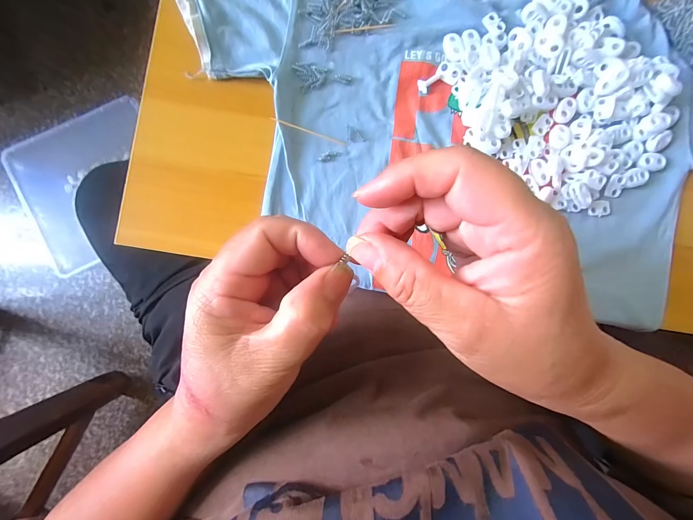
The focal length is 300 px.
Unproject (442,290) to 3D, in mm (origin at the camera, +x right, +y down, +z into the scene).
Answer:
(37, 12, 113)

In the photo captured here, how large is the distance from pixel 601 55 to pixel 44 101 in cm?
113.7

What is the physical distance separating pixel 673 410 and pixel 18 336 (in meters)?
1.164

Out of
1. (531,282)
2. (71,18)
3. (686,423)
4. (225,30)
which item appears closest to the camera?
(531,282)

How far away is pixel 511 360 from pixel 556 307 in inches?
1.00

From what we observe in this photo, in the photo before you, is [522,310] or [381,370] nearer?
[522,310]

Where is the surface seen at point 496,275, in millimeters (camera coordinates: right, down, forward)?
(54, 6, 108)

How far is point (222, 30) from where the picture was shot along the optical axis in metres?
0.233

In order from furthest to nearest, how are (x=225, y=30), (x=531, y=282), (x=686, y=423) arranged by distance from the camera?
(x=225, y=30) → (x=686, y=423) → (x=531, y=282)

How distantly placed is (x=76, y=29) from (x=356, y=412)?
1.306 meters

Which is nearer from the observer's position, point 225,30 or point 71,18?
point 225,30

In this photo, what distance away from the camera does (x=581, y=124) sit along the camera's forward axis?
0.245 meters

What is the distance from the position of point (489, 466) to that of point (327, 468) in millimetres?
80

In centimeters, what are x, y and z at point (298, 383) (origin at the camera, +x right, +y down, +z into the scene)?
(-3.1, 7.8, 19.0)

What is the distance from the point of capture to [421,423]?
163 mm

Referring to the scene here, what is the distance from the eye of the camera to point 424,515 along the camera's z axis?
127 mm

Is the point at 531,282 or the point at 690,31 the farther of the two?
the point at 690,31

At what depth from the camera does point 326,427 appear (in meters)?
0.169

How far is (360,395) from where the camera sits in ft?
0.589

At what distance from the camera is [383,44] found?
24.4 centimetres

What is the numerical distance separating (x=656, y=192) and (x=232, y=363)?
0.344 meters

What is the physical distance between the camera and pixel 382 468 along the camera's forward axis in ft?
0.503

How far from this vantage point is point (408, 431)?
160 millimetres
